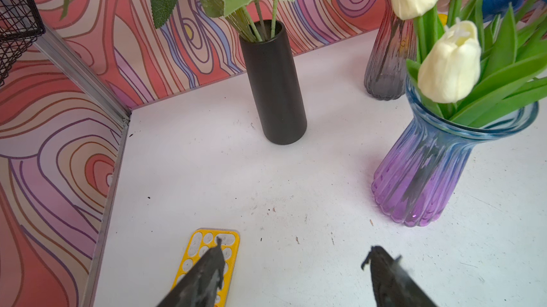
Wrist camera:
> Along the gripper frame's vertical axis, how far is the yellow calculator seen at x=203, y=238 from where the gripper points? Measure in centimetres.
Down: 21.4 centimetres
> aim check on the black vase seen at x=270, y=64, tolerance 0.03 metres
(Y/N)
N
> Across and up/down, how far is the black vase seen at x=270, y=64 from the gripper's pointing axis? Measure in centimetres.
Left: 3.5 centimetres, up: 3.6 centimetres
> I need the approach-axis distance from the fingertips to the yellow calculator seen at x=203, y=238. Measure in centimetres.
18.7 centimetres
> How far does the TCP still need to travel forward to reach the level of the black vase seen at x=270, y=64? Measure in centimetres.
27.3 centimetres
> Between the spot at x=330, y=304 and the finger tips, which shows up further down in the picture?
The spot at x=330, y=304
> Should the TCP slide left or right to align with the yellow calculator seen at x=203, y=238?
Left
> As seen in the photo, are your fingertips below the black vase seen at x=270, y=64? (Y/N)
Y
